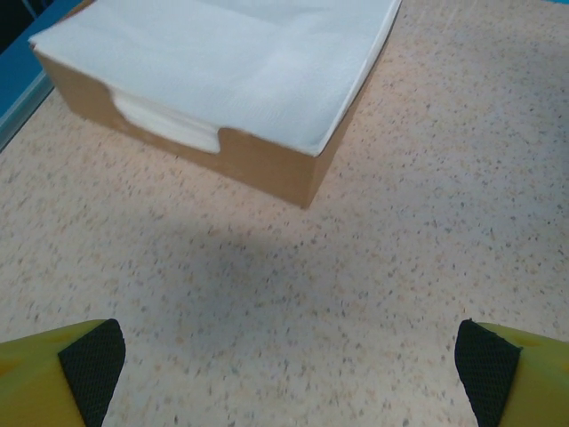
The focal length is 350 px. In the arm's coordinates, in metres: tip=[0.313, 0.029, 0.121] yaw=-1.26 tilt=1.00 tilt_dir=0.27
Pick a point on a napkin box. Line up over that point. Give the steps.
Napkin box: at (222, 81)
Spot straight below the gripper: (275, 376)
Gap right in the image ≈ -0.039 m
Gap up in the image ≈ 0.160 m
Image right, in the arm's axes = (cos(yaw), sin(yaw)) = (cos(-1.26), sin(-1.26)) = (0.306, -0.952)
Image up, in the arm's axes = (-sin(yaw), cos(yaw)) = (0.952, 0.306)
Move = gap right * image right + gap up * image up = -0.039 * (0.306, -0.952) + 0.160 * (0.952, 0.306) = (0.140, 0.086) m
Goal = tip + move = (0.313, 0.029) + (0.140, 0.086) = (0.453, 0.115) m
Distance to move = sqrt(0.140^2 + 0.086^2) = 0.164 m
Lined up before moving (within 0.02 m)? 0.164 >= 0.02, so no
